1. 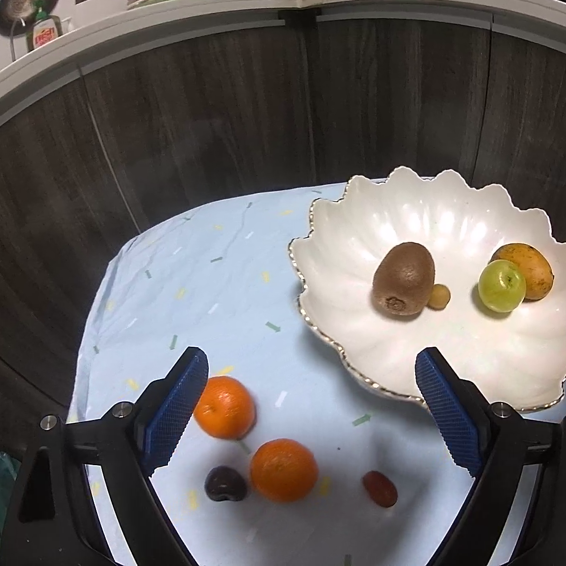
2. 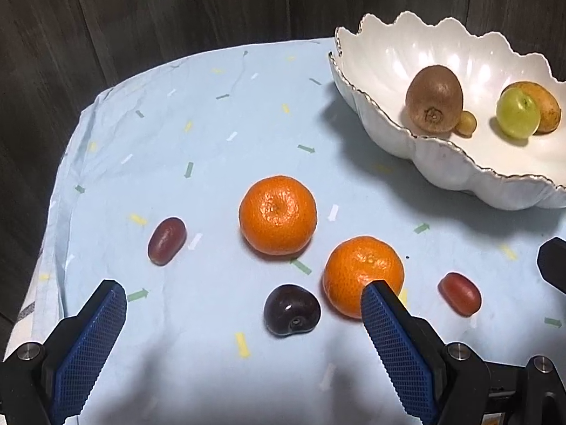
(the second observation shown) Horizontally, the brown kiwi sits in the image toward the right.
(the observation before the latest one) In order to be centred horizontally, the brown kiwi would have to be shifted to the left.
